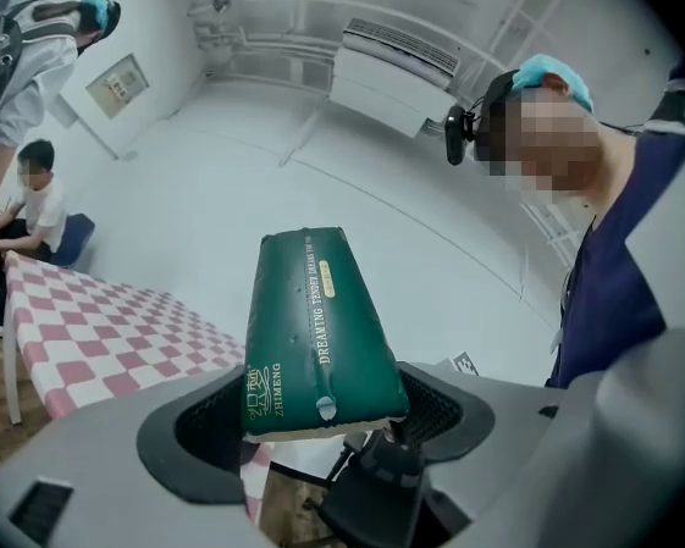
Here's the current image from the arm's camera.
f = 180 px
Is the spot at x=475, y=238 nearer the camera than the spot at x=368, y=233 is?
no
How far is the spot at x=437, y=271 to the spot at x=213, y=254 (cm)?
161 cm
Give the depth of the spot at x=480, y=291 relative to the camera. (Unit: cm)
137 cm
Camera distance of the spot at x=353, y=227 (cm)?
127 cm
